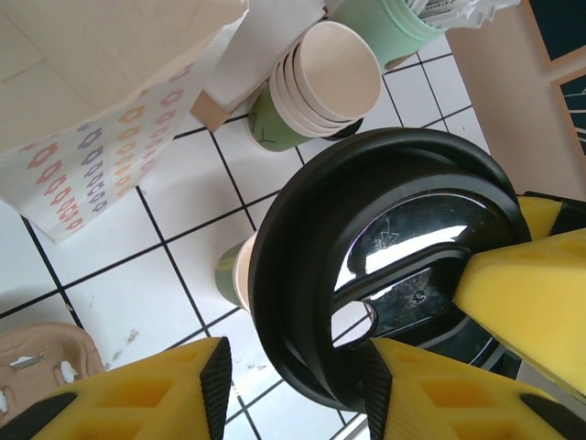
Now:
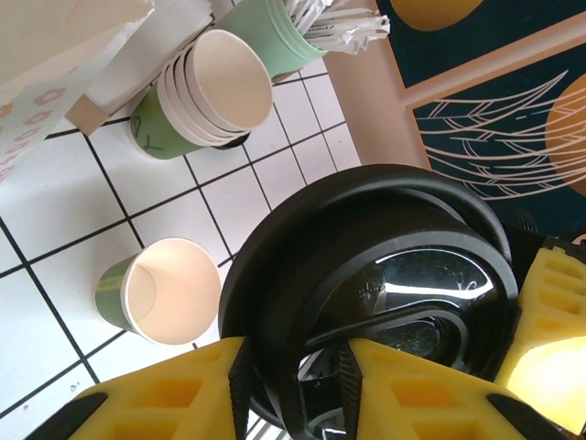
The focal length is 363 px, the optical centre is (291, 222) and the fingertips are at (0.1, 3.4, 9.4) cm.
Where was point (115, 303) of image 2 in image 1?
[229, 281]
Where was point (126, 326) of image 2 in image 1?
[237, 303]
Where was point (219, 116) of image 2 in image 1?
[324, 107]
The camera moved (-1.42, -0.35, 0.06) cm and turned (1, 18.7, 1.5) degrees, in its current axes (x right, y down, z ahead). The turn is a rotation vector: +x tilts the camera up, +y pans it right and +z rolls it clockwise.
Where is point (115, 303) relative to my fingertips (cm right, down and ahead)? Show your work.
In image 1: (229, 281)
Lens distortion: small, but there's too little parallax to triangulate reliably
Depth by eye ≈ 29.3 cm
Right of the camera = (x − centre x) × depth / focal length = (115 − 291) × 29.3 / 363 = -14.2 cm
Down from the camera = (y − centre y) × depth / focal length = (303 − 222) × 29.3 / 363 = 6.5 cm
Offset = (right, down, depth) − fingertips = (-14.2, 6.5, 29.3) − (0.1, 3.4, 9.4) = (-14.3, 3.1, 19.9) cm
If I closed now, would that point be between the fingertips? no
